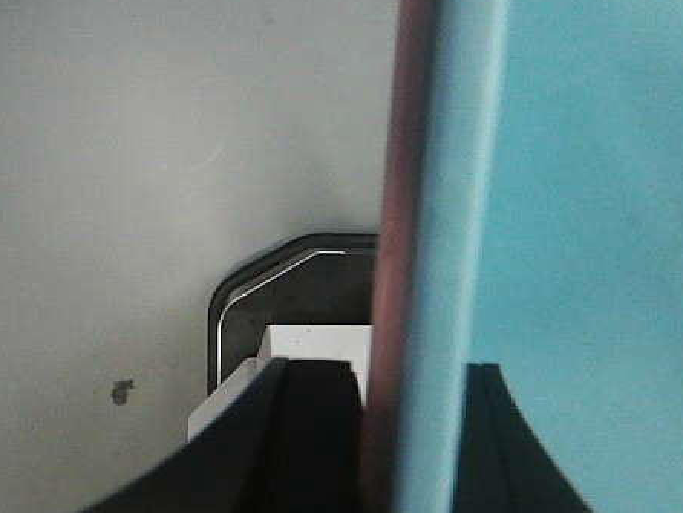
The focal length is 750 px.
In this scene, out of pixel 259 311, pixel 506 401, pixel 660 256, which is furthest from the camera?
pixel 259 311

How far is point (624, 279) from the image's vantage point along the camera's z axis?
0.559 feet

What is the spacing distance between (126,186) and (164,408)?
0.30 m

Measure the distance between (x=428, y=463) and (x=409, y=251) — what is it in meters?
0.03

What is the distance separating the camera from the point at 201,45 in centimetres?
97.5

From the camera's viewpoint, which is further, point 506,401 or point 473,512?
point 506,401

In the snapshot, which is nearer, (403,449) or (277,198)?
(403,449)

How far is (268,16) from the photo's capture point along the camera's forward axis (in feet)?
3.25

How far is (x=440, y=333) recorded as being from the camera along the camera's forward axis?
0.09 metres

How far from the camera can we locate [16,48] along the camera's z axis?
972mm

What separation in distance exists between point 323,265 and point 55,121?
39.3 cm

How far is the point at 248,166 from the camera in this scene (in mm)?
1005

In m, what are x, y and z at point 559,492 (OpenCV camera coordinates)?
(0.025, 0.027, 0.085)

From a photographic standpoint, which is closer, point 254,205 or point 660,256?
point 660,256

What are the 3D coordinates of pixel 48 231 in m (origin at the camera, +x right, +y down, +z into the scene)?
(-0.381, -0.032, 1.001)

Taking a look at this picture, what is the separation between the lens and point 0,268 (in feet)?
3.30

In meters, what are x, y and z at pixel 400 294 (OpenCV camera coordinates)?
(0.007, 0.005, 0.094)

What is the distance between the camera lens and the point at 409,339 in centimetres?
9.3

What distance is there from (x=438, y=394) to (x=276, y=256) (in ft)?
2.30

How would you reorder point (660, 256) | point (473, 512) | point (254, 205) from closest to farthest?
point (473, 512) → point (660, 256) → point (254, 205)

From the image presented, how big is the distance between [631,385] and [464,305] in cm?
10.2

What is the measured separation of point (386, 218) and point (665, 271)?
0.334ft

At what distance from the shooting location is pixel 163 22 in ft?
3.19
